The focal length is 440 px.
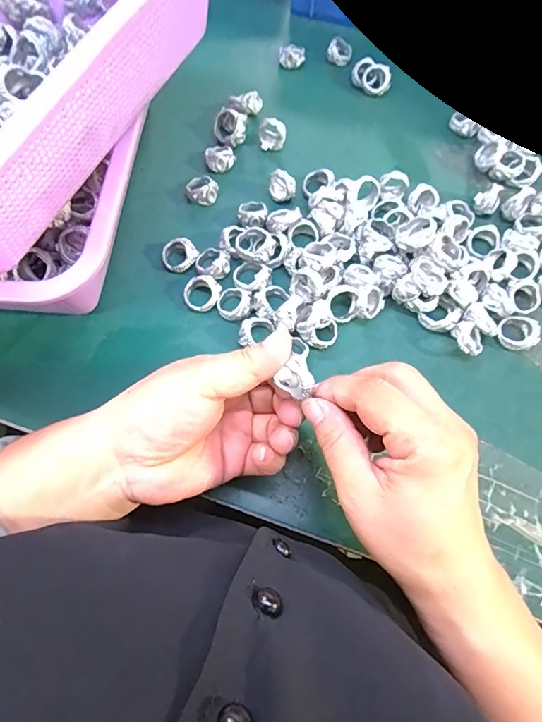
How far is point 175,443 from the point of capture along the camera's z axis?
0.212 m

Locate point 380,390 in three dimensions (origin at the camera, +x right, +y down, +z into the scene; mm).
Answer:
(51, 14, 203)

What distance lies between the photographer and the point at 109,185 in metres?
0.277

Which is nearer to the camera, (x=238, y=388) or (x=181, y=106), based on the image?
(x=238, y=388)

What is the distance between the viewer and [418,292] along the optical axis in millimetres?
317

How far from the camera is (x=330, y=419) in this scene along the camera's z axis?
221mm

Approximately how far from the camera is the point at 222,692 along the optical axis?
130mm

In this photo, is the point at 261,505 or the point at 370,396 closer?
the point at 370,396

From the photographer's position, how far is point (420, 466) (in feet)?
0.611

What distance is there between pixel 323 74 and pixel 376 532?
0.445 meters

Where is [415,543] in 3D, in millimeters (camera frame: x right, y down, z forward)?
(62, 78, 187)

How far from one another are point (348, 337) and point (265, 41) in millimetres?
350

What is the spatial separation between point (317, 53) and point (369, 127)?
114 mm

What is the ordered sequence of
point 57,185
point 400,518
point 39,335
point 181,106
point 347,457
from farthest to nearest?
point 181,106 > point 39,335 > point 57,185 > point 347,457 > point 400,518

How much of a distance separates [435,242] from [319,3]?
32.6 centimetres

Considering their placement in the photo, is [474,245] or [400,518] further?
[474,245]

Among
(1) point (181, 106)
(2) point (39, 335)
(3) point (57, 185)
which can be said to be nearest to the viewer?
(3) point (57, 185)

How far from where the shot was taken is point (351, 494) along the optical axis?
0.671 ft

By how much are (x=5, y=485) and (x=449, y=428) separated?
0.681ft

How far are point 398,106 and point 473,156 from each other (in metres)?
0.088

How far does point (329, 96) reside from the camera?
1.418ft

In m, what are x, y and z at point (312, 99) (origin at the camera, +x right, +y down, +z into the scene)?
(0.041, -0.257, 0.430)

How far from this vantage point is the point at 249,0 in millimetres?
477
